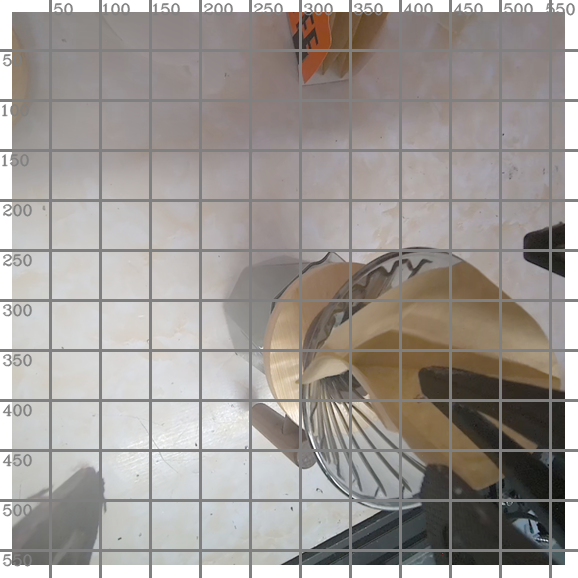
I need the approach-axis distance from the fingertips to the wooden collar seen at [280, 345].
9.7 cm.

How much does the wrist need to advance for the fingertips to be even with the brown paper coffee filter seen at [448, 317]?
6.1 cm.

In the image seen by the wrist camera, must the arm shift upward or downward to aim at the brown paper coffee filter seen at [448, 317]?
Up.

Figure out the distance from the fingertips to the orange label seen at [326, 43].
28.9 cm.

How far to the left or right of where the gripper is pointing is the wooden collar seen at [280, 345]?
1.4 cm to the right.

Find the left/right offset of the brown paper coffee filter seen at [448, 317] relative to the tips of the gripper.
8.0 cm to the right.

